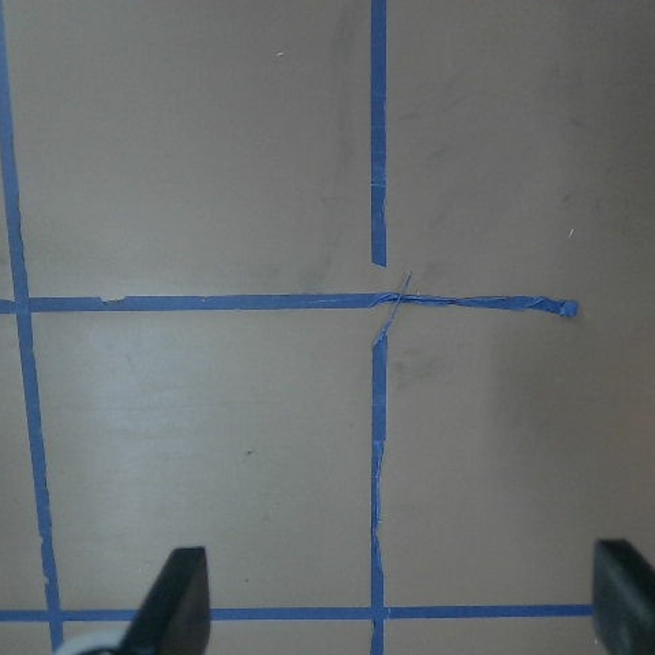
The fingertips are 0.279 m off the table.
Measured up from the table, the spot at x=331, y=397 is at 0.000 m.
